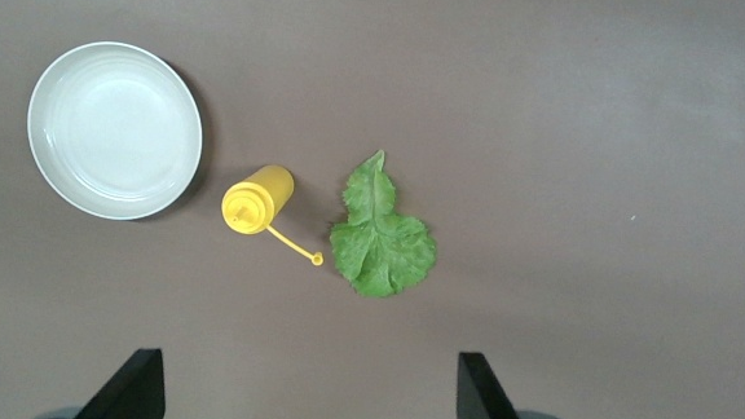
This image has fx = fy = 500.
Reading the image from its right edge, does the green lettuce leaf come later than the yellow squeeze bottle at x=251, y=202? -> No
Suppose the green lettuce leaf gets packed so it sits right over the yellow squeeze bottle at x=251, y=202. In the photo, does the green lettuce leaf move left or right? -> Left
